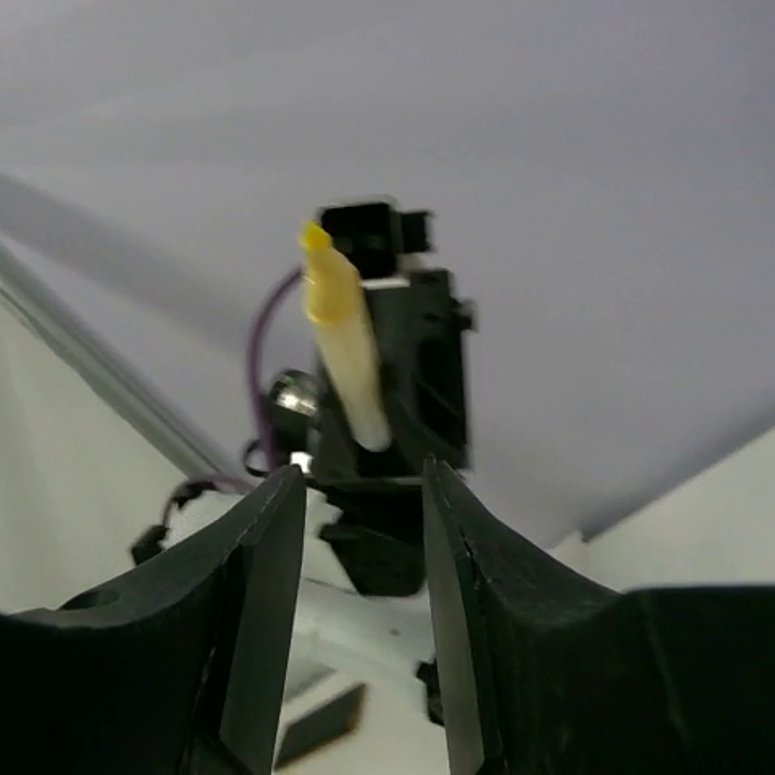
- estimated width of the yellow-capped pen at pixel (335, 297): 1.8 cm
